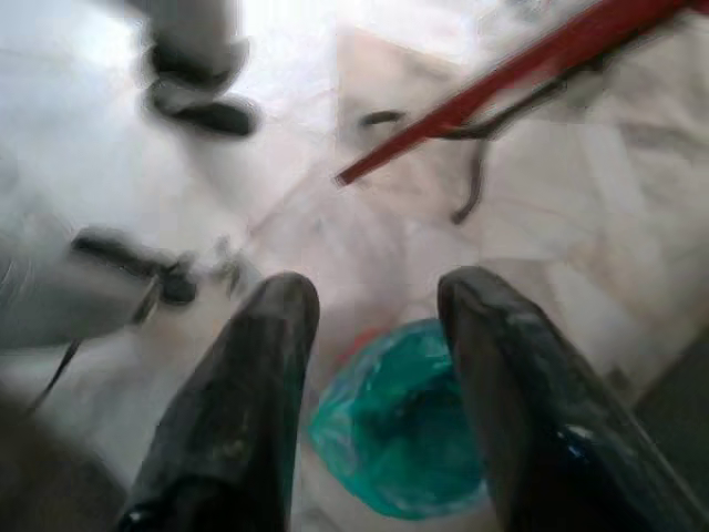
How much farther than the spot at pixel (101, 323) is the spot at pixel (264, 170) from the camera in mm?
439 millimetres
How much farther than the spot at pixel (50, 185) is the spot at pixel (389, 19) from the camera in mm?
168 millimetres
How much farther than the spot at pixel (487, 334) is the spot at pixel (617, 279) from the camera in mm?
876 millimetres
I need the actual distance from the spot at pixel (389, 19) to the spot at pixel (487, 334), not the on-screen one. Give it in mm.
956 millimetres
